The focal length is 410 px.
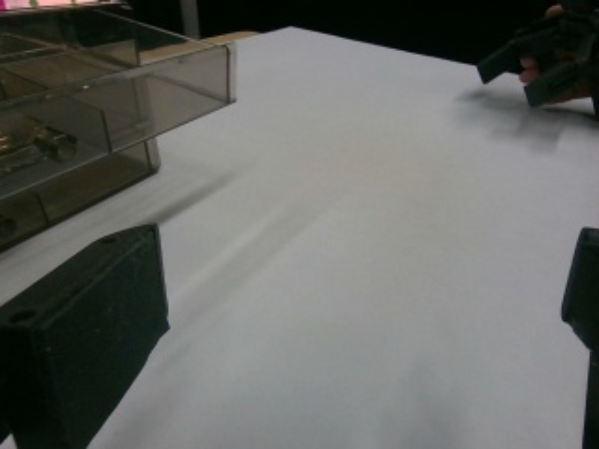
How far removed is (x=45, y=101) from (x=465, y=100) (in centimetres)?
42.4

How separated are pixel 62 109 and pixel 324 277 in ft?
0.44

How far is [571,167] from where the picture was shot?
0.33 m

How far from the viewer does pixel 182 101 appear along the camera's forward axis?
0.19 meters

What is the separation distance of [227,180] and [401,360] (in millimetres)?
174

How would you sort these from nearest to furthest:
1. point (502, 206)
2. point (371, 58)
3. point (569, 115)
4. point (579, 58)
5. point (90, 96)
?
point (90, 96) < point (502, 206) < point (579, 58) < point (569, 115) < point (371, 58)

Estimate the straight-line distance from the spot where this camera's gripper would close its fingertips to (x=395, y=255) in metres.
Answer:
0.12

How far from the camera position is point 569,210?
27.5cm

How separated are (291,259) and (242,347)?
0.06m

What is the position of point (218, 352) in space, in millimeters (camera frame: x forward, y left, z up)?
(174, 34, -54)

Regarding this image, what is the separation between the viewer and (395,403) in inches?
6.17

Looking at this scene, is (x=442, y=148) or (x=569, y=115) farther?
(x=569, y=115)

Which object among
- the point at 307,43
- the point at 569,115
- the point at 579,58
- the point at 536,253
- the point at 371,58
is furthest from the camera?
the point at 307,43

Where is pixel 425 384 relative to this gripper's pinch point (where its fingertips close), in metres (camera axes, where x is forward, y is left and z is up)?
(0.051, -0.035, -0.058)

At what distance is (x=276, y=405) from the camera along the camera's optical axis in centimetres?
15.6

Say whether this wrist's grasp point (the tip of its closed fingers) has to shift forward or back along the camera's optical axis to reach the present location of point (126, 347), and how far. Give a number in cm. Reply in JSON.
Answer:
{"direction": "back", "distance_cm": 3.3}

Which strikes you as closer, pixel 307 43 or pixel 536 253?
pixel 536 253

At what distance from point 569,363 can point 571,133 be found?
30.5 cm

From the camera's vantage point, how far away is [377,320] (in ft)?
0.62

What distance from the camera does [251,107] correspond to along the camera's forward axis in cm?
40.0

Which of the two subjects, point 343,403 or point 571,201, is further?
point 571,201

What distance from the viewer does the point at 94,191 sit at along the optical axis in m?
0.25

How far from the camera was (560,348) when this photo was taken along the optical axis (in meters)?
0.18

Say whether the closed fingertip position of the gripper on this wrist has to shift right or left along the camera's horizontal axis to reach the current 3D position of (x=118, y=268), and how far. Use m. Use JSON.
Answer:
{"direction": "left", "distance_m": 0.050}

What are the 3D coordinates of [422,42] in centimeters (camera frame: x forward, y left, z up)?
(94.6, -29.2, 43.4)

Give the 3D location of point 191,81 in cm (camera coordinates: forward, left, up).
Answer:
(19.2, 5.0, 6.7)

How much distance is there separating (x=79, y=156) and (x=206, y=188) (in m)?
0.12
